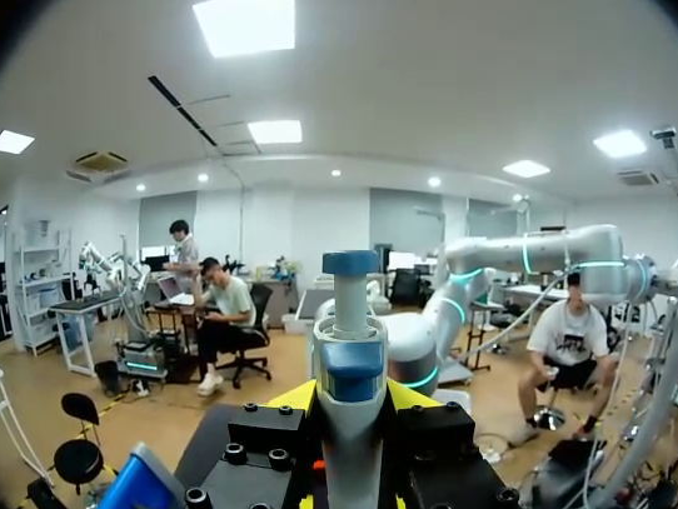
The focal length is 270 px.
Of the pair the surface at <223, 283> and the surface at <368, 155>, the one farther out is the surface at <368, 155>.
The surface at <394, 175> and the surface at <223, 283> are 3.47 m apart.
The camera sees the surface at <185, 146> at a depth of 2.95 m.
The depth of the surface at <464, 154> is 3.37 m.
The depth at the surface at <394, 175> is 4.49 m.
